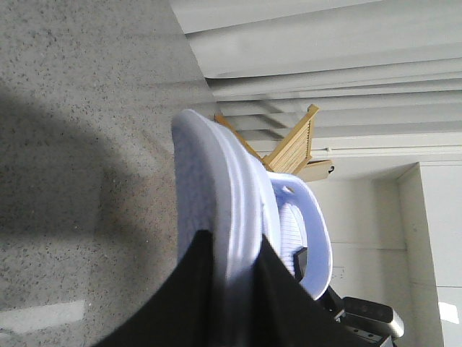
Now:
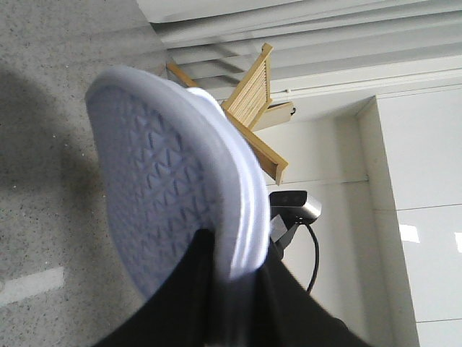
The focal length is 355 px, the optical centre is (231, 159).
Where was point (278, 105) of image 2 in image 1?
[317, 162]
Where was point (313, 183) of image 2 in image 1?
[347, 246]
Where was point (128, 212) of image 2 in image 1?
hidden
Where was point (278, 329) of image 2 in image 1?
on the gripper
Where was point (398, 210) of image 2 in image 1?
[439, 286]
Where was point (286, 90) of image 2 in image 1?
[327, 149]
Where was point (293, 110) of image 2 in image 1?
[331, 168]
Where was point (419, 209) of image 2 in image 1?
[461, 288]
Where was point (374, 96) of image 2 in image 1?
[417, 163]
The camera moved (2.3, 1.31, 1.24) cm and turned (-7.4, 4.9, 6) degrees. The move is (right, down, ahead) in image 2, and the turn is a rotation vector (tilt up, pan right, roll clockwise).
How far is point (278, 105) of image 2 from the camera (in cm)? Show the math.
In image 1: (317, 162)
Lens distortion: small
With the camera's turn undone = (317, 162) rotated by (7.4, -4.9, -6) degrees = (284, 109)
Shift in x = 284 - 278 = 6 px, too small to triangulate
Depth by eye ~ 153.6 cm
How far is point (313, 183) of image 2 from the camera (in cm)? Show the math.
In image 1: (347, 246)
Lens distortion: small
With the camera's turn undone = (347, 246) rotated by (7.4, -4.9, -6) degrees = (318, 187)
Shift in x = 318 - 313 = 5 px, too small to triangulate
Depth by eye ~ 177.8 cm
